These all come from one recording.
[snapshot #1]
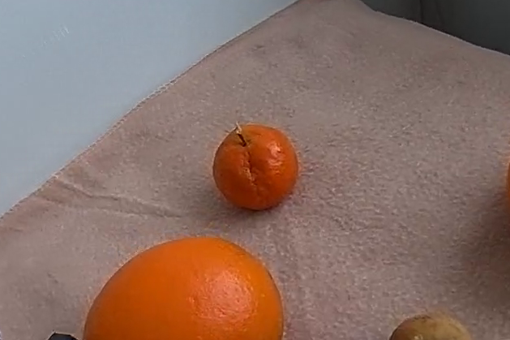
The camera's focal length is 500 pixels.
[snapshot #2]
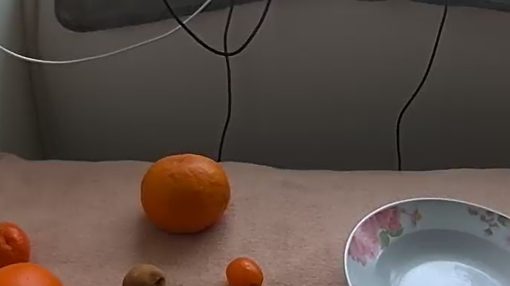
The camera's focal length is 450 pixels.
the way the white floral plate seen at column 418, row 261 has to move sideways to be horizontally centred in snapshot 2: left.
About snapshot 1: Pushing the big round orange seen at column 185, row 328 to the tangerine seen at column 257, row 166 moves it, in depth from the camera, farther
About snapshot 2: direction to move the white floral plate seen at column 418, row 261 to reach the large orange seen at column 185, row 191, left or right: left
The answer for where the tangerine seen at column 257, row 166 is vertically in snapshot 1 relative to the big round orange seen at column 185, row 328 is up.
